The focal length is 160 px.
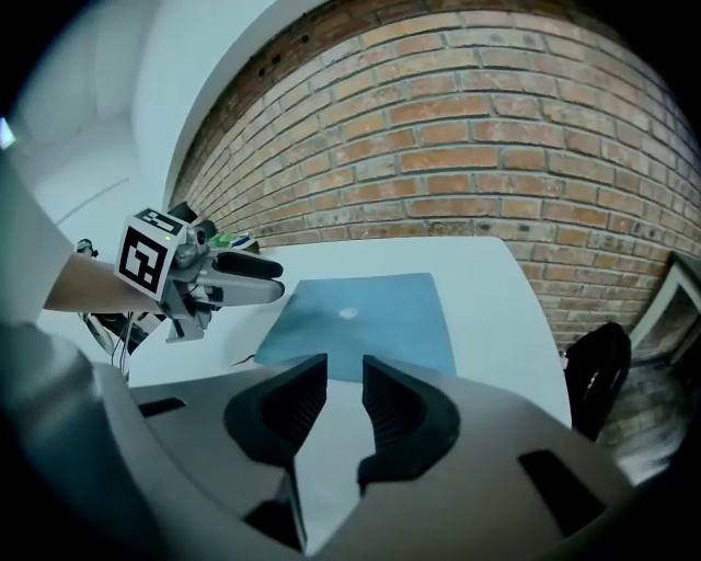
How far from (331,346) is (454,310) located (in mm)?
146

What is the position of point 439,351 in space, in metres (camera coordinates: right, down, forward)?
(0.086, 0.071, 0.137)

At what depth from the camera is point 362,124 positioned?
1.101ft

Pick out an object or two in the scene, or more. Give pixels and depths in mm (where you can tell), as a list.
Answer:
- rough brick wall [494,144]
- folder [367,319]: 194 mm

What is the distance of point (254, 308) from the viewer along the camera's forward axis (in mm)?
281

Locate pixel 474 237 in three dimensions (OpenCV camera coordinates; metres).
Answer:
(0.261, -0.080, 0.289)

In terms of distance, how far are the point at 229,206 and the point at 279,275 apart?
2.903ft

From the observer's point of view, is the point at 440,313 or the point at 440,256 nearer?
the point at 440,313

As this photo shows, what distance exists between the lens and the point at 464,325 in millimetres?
151

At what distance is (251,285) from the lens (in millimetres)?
175

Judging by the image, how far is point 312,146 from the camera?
421 millimetres

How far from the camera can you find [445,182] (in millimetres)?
338

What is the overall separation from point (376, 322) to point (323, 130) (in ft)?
1.70

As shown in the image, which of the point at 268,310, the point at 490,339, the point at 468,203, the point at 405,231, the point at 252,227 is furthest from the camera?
the point at 252,227

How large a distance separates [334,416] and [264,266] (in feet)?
0.69

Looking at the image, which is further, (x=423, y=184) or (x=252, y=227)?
(x=252, y=227)

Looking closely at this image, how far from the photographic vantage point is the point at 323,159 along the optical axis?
43.6 centimetres

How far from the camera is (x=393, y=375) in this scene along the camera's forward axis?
8.0 cm
